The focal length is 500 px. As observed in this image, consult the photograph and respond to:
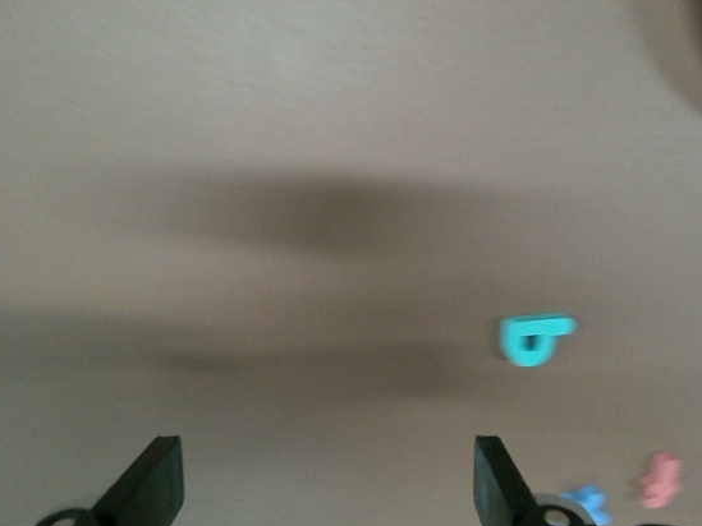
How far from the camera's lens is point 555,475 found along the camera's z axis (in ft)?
0.902

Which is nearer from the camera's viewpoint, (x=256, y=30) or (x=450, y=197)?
(x=256, y=30)

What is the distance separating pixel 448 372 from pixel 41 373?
0.196 metres

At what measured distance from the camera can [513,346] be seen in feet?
0.804

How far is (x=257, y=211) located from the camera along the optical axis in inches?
8.71

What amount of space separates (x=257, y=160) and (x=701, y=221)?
0.704 ft

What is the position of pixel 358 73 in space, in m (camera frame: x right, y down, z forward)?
(0.003, -0.080, 0.208)

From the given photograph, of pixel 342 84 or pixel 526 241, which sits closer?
pixel 342 84

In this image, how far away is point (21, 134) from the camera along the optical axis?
205 millimetres

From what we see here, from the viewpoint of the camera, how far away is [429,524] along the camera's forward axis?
10.97 inches

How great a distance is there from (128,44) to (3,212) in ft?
0.298

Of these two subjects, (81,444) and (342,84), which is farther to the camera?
(81,444)

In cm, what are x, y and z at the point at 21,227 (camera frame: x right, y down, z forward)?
(-14.3, -1.5, 21.6)

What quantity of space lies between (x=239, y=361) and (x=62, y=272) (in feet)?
0.293

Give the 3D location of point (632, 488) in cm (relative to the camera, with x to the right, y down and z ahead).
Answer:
(16.3, 13.1, 28.2)

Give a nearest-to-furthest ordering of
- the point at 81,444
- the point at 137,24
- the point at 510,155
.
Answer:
the point at 137,24 < the point at 510,155 < the point at 81,444

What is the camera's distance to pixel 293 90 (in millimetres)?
208

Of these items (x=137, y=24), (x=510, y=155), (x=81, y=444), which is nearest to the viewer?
(x=137, y=24)

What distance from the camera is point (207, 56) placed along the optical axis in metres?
0.202

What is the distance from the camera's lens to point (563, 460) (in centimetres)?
27.2

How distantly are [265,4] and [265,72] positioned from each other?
0.026m

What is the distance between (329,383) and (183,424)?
0.248 ft

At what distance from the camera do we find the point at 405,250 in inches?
9.11
